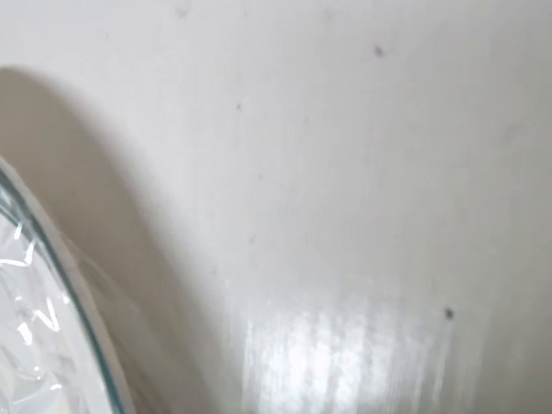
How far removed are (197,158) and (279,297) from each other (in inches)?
1.03

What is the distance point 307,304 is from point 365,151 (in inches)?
0.92

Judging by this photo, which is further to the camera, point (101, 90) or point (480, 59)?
point (101, 90)

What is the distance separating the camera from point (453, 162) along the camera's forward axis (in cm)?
5.8

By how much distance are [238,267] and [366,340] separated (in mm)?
23

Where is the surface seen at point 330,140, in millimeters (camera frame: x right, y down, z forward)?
(7, -8, 65)

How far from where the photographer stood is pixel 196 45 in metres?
0.075

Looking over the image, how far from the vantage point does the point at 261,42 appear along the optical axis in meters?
0.068

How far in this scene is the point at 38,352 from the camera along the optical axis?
11.5 centimetres

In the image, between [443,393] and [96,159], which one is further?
[96,159]

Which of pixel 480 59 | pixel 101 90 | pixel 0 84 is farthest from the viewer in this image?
pixel 0 84

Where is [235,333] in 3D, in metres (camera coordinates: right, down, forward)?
(-0.008, 0.022, 0.079)

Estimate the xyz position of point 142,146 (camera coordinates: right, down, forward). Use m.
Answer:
(-0.025, -0.010, 0.083)

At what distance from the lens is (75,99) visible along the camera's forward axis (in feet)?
0.304

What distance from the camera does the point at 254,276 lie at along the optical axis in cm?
7.4

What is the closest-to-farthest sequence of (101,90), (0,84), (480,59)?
(480,59), (101,90), (0,84)

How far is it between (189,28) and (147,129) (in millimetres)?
18

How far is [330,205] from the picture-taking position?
6.6 centimetres

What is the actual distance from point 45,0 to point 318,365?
9.1 centimetres

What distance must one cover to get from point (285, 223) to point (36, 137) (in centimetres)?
7.1

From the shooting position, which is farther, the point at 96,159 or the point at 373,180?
the point at 96,159

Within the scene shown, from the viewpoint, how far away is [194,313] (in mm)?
82

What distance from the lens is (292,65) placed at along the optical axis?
0.066 meters
